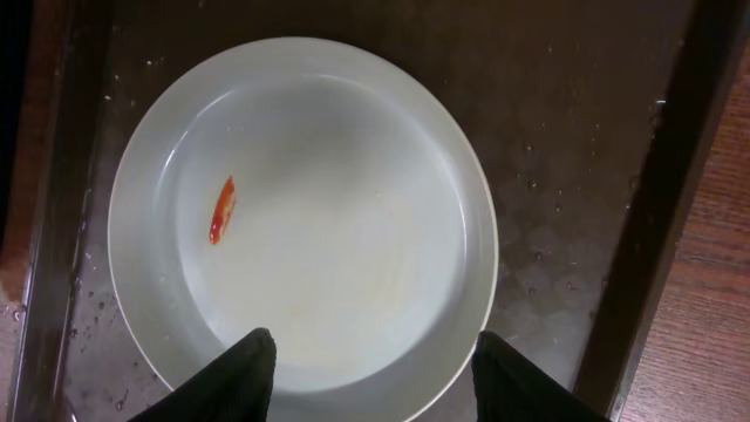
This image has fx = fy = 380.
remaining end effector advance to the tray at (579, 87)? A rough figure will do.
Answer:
0.10 m.
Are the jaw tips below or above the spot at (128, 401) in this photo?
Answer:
Above.
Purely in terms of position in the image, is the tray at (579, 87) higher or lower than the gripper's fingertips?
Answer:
Higher.
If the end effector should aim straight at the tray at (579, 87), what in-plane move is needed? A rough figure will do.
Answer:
Right by 0.09 m; up by 0.05 m.
